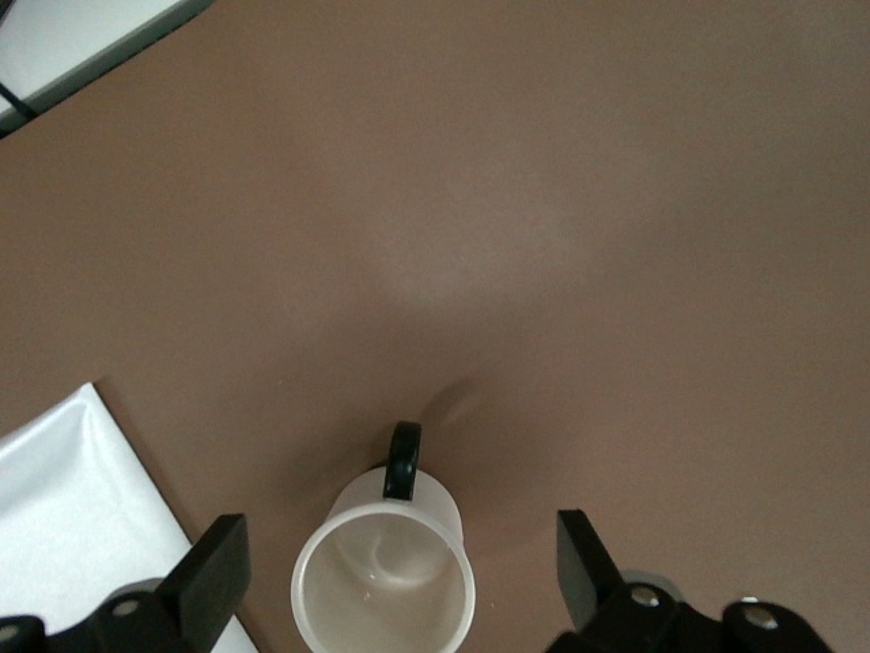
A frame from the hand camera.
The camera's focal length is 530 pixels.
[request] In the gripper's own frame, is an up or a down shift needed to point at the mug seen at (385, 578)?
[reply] down
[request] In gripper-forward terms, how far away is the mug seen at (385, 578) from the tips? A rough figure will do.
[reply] about 18 centimetres
